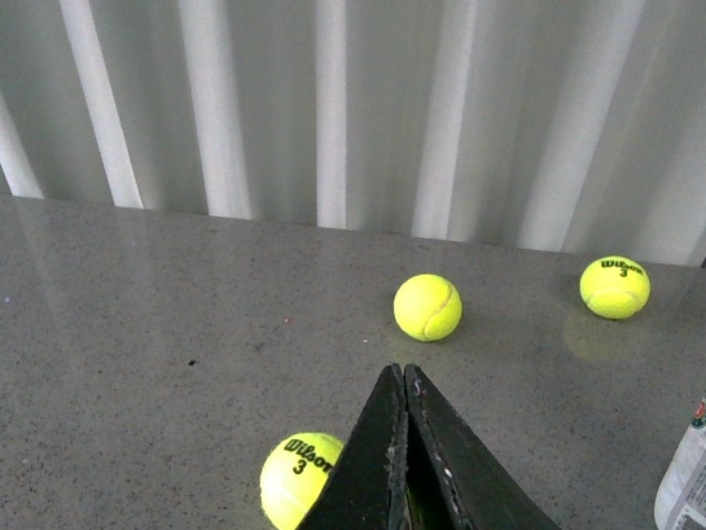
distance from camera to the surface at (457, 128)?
618 mm
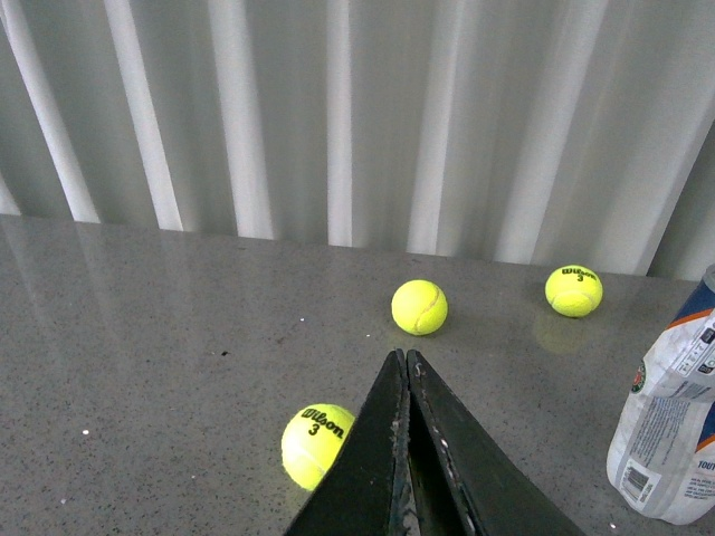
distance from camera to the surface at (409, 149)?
651 mm
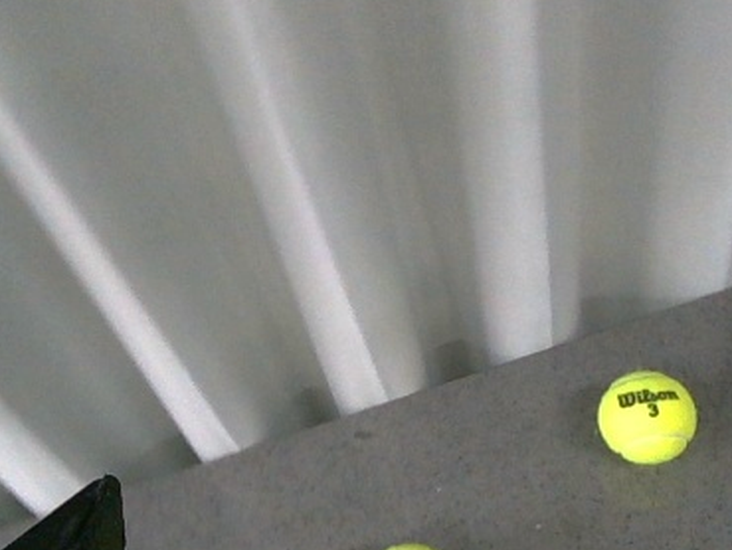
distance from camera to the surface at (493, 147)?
547 mm
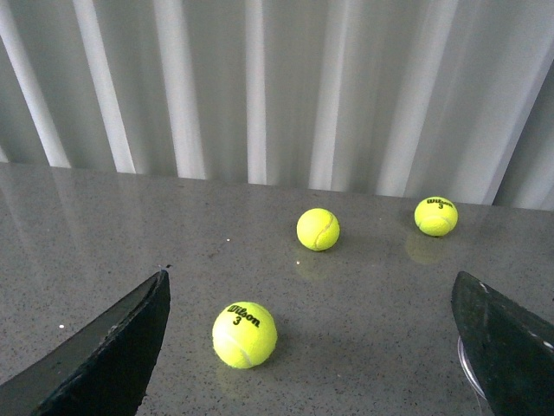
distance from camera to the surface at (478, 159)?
665 mm
